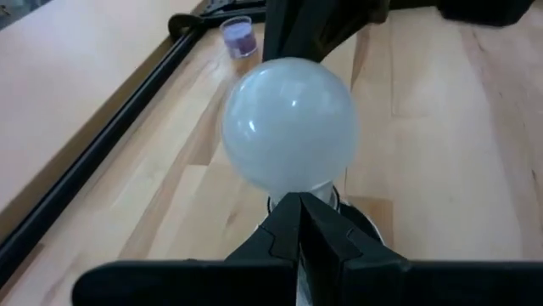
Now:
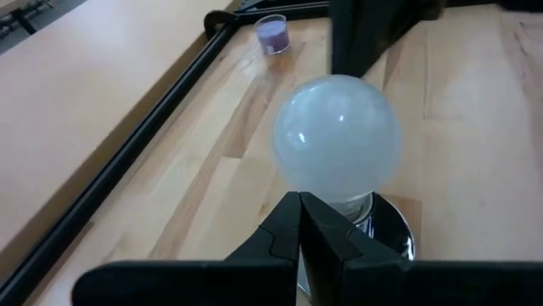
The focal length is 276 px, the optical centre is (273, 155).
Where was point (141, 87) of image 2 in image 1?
[102, 93]
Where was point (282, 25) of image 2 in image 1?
[248, 26]
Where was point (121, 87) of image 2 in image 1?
[80, 95]
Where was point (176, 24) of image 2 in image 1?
[140, 27]
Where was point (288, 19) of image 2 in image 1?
[254, 21]
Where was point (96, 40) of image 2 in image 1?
[54, 45]
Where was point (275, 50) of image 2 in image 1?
[242, 53]
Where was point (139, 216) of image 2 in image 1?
[98, 232]
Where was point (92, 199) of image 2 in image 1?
[43, 216]
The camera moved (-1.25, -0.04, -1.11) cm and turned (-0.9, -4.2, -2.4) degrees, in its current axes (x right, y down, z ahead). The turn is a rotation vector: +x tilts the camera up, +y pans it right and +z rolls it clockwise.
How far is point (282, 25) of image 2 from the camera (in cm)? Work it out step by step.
In image 1: (248, 26)
Lens distortion: small
With the camera's turn undone = (248, 26) rotated by (0.9, 4.2, 2.4) degrees = (274, 21)
Shift in x = 274 − 282 = -8 px, too small to triangulate
Depth ≈ 43.2 cm
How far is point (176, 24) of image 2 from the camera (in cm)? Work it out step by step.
In image 1: (140, 27)
Lens distortion: small
With the camera's turn undone = (140, 27) rotated by (0.9, 4.2, 2.4) degrees = (169, 21)
Shift in x = 169 − 176 = -7 px, too small to triangulate
Depth ≈ 62.4 cm
